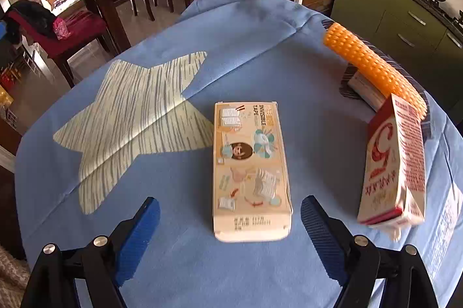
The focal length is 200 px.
Looking at the gripper camera image, is the flat beige tape box near [250, 169] narrower than 10 centimeters? -> yep
Which direction must the small white box near [363, 88] be moved, horizontally, to be centred in the photograph? -> left
which way does the orange bumpy roller need to move to get to the flat beige tape box near [250, 169]? left or right? -> left
Using the flat beige tape box near [250, 169] as the origin, is the small white box near [363, 88] up or down along the image's vertical axis? -> up
